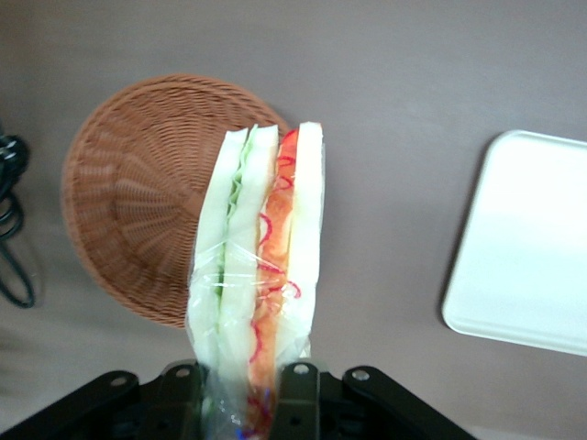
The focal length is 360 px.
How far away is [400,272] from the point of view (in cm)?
46.7

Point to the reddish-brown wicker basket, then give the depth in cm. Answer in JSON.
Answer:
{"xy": [129, 211], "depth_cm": 44.6}

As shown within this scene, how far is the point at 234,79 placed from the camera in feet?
1.381

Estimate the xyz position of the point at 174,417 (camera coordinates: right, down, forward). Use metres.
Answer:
(-0.030, 0.047, 0.087)

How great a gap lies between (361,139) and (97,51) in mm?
332

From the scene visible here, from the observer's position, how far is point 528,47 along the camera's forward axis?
40.2 cm

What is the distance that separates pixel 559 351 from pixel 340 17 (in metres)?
0.517

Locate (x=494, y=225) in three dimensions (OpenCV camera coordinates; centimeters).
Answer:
(25.0, 0.0, 44.5)

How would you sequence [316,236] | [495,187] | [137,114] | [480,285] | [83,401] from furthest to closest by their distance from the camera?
1. [480,285]
2. [495,187]
3. [137,114]
4. [316,236]
5. [83,401]

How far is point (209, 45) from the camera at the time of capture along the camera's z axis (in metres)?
0.414

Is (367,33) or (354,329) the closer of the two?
(367,33)

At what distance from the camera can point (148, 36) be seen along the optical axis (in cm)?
41.4

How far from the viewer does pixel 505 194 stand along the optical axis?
436 mm

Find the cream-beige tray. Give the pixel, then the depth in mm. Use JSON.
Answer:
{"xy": [527, 256], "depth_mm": 453}

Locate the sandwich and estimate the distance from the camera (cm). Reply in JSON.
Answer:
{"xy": [260, 265], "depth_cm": 13.2}

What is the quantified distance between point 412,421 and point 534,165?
44.2cm

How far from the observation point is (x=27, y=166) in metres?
0.452

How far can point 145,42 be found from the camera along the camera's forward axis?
41.6cm

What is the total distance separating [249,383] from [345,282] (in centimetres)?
36.8

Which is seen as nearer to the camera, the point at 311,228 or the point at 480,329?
the point at 311,228
